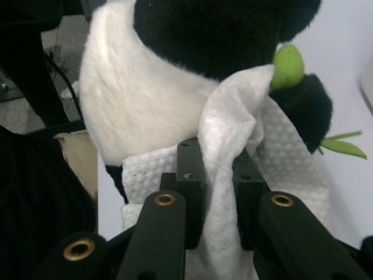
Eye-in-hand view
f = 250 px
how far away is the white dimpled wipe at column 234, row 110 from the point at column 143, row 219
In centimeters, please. about 4.9 cm
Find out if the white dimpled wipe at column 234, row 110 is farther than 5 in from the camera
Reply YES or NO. NO
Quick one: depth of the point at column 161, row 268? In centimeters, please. about 4.8 cm
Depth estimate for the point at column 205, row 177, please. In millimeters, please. about 87 mm
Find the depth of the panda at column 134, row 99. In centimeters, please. about 12.9 cm
